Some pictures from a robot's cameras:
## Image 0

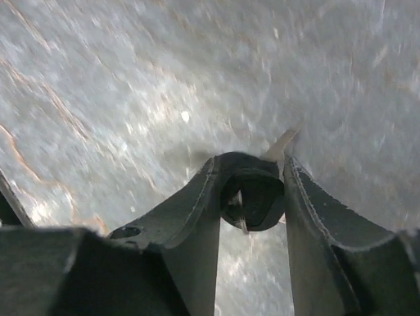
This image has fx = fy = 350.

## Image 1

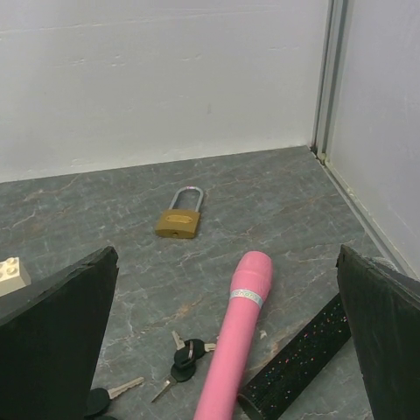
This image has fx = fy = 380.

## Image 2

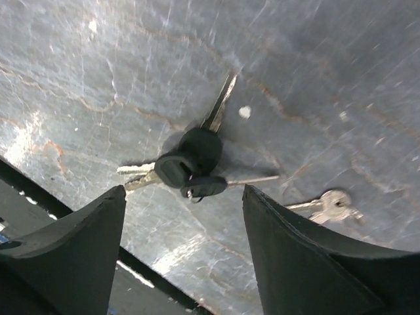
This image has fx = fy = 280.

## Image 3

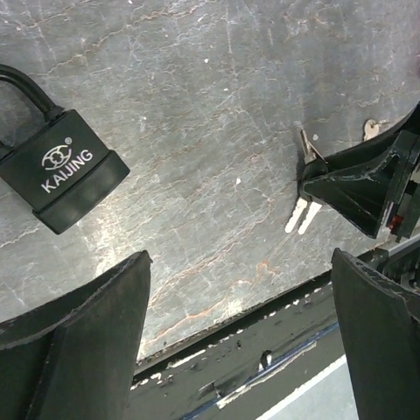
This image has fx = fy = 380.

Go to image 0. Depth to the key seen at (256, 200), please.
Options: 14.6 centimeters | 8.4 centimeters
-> 14.6 centimeters
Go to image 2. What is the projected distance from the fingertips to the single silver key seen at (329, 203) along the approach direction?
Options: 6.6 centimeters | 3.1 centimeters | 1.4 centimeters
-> 1.4 centimeters
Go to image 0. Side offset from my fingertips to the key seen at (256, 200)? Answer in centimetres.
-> right: 0.1 centimeters
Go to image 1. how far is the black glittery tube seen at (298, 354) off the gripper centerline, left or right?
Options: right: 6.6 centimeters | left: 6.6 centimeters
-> right: 6.6 centimeters
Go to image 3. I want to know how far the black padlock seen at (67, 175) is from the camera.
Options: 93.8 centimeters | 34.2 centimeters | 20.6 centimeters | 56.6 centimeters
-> 20.6 centimeters
